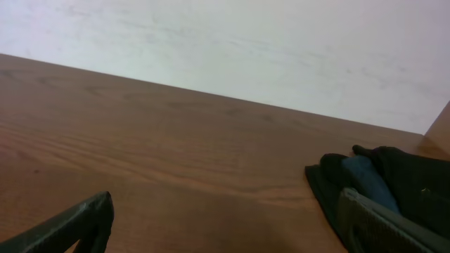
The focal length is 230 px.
The blue cloth located at (358, 166) sits 15.1 inches from the gripper's fingertips.
The horizontal offset in the image from the tool tip to the black garment located at (415, 174) is 12.4 inches to the right.
The black garment located at (415, 174) appears at a camera distance of 14.7 inches.
